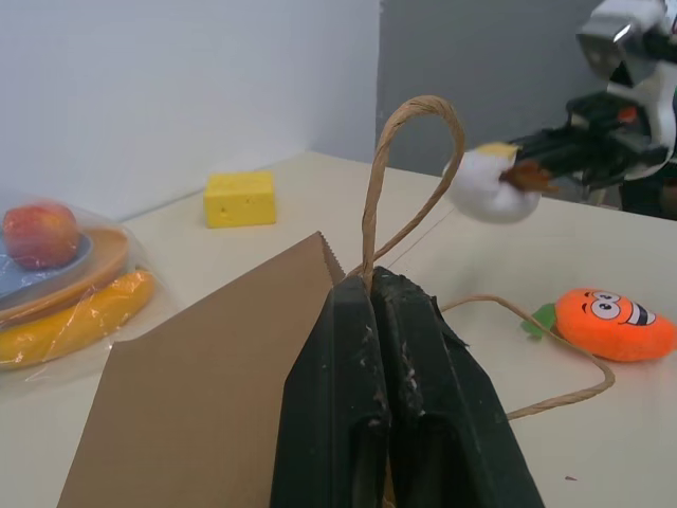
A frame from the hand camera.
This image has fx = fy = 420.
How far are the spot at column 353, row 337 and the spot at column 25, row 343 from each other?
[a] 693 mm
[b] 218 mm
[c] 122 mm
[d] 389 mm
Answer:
d
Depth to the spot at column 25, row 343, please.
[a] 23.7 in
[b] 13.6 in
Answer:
b
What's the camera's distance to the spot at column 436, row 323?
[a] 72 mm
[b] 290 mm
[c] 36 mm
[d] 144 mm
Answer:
a
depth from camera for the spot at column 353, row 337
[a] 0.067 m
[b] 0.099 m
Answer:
a
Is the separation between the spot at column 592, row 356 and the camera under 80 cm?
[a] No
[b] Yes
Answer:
b
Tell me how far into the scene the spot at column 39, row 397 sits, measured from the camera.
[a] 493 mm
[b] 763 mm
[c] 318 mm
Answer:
c
